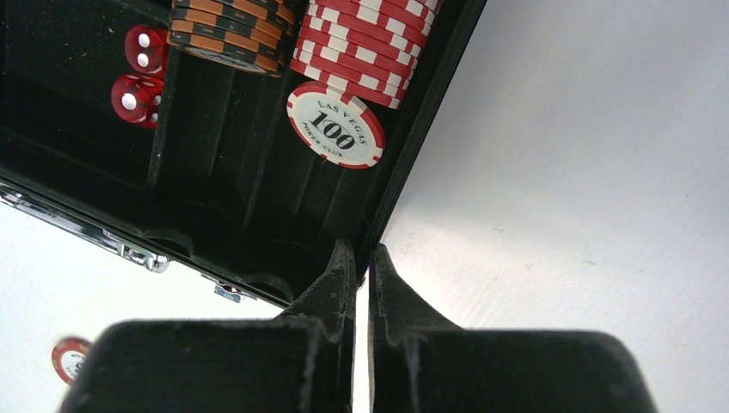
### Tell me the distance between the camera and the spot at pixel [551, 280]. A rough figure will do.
about 165 mm

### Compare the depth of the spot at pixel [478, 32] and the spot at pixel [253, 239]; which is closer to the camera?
the spot at pixel [478, 32]

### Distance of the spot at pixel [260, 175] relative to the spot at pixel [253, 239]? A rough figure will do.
about 30 mm

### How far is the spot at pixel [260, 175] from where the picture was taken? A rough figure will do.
about 159 mm

